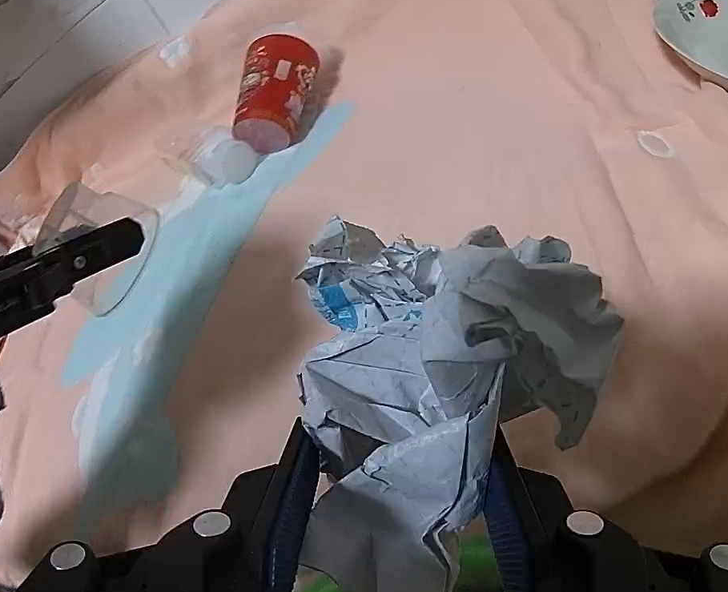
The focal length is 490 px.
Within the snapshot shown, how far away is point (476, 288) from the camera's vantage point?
10.6 cm

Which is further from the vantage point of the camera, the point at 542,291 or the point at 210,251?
the point at 210,251

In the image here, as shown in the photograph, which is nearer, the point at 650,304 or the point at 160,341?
the point at 650,304

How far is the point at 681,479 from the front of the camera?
165 millimetres

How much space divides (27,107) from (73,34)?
142 mm

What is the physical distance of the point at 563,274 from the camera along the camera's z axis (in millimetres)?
110

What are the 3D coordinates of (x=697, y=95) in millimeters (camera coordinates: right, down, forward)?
(224, -139, 258)

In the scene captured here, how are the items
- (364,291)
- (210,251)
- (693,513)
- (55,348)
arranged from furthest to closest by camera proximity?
1. (55,348)
2. (210,251)
3. (693,513)
4. (364,291)

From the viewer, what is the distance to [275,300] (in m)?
0.326

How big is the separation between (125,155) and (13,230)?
0.276 meters

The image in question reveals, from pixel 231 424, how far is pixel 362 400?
0.185 m

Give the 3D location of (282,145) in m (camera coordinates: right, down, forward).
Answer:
(-0.077, -0.140, 0.441)

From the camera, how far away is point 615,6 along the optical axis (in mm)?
313

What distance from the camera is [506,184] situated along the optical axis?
11.61 inches

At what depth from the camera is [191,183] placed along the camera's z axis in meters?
0.501

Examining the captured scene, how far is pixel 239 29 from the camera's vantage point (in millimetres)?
490

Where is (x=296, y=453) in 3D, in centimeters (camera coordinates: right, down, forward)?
(-1.5, 3.4, 10.4)

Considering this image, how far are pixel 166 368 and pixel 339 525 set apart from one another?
27.3 cm

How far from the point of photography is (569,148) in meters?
0.288

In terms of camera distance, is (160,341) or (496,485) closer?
(496,485)

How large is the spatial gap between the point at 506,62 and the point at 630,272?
0.234 metres

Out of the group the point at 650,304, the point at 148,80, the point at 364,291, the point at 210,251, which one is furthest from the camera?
the point at 148,80

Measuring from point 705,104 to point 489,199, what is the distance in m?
0.166
